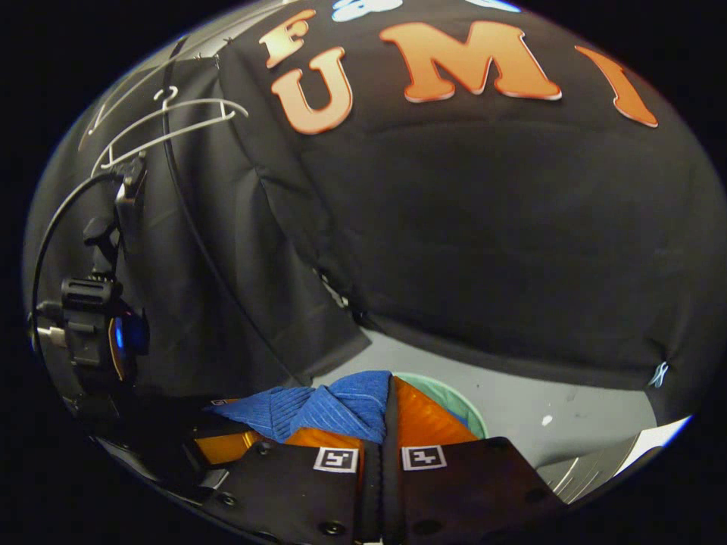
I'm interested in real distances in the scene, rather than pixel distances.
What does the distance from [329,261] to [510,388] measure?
1.098 meters

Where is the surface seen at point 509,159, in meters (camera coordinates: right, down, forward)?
(0.330, -0.300, 0.425)

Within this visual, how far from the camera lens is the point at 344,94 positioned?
52.1 cm

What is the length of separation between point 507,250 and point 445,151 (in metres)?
0.350

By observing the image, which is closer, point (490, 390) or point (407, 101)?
point (407, 101)

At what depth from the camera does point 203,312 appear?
0.800 metres

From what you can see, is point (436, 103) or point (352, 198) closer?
point (436, 103)

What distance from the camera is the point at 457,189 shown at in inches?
22.39

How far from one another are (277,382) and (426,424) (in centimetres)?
116.9

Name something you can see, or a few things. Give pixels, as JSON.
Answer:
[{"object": "light grey floor", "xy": [572, 412]}, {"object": "bare white hanger", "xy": [166, 124]}]

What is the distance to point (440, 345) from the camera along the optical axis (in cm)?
106.1

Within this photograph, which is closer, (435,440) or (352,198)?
(435,440)

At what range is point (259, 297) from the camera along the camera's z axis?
100.3 cm

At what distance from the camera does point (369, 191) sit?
0.729m

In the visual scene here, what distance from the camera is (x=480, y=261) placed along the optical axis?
2.216 feet

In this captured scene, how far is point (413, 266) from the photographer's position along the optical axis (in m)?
0.842

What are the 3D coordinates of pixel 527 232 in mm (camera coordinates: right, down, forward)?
(429, -124, 524)

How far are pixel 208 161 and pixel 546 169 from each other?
1.108 metres
